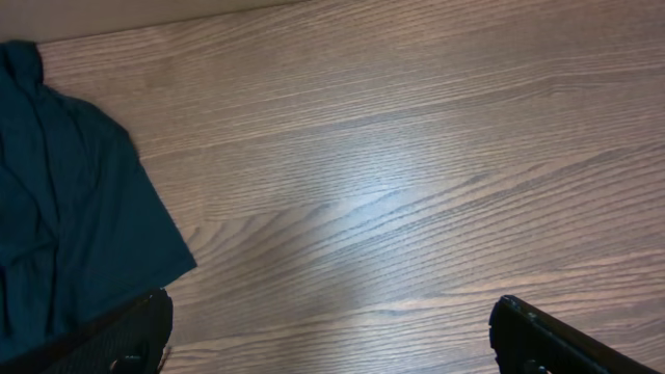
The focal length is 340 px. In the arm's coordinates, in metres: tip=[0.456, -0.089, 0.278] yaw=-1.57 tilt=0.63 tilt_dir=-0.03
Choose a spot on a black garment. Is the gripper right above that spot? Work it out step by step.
Black garment: pixel (94, 248)
Where the gripper would land: (325, 261)
Offset right in the image ≈ -0.252 m
Offset up in the image ≈ 0.010 m
Image right, in the arm's axes = (cos(yaw), sin(yaw)) = (cos(-1.57), sin(-1.57)) = (0.001, -1.000)
Image up, in the arm's axes = (-sin(yaw), cos(yaw)) = (1.000, 0.001)
Move = offset right × image right + offset up × image up = -0.252 × (0.001, -1.000) + 0.010 × (1.000, 0.001) = (0.010, 0.252) m
Goal = tip + move = (0.456, -0.089) + (0.010, 0.252) = (0.466, 0.163) m
Distance to move = √(0.010² + 0.252²) = 0.252 m
Lined up (within 0.02 m)? 0.252 ≥ 0.02, so no
